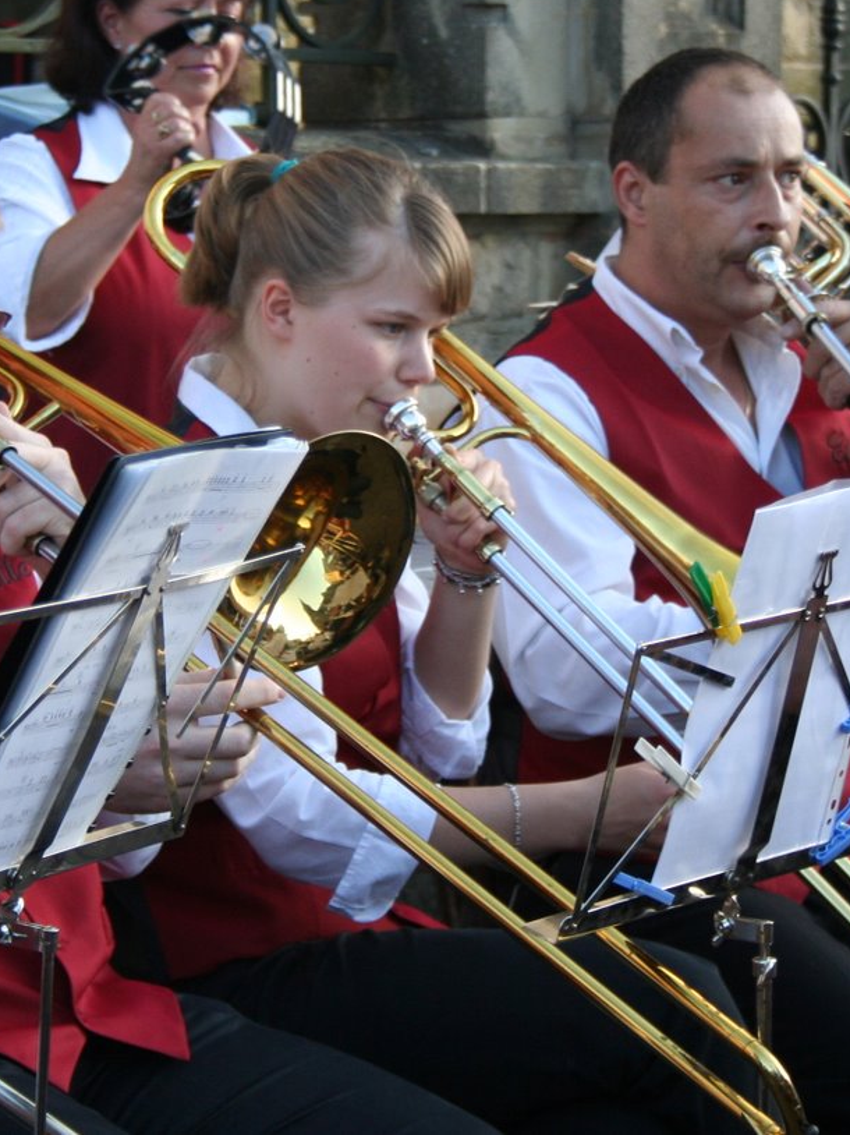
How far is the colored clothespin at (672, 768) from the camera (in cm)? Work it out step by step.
Edges: (637, 740), (699, 794)
True span ≈ 8.3 cm
Span in the image = √((699 − 637)² + (794 − 740)²) = 82 px
Focal length ≈ 5080 px
Depth = focal length × true span / span in the image = 5080 × 8.3 / 82 = 514.2 cm
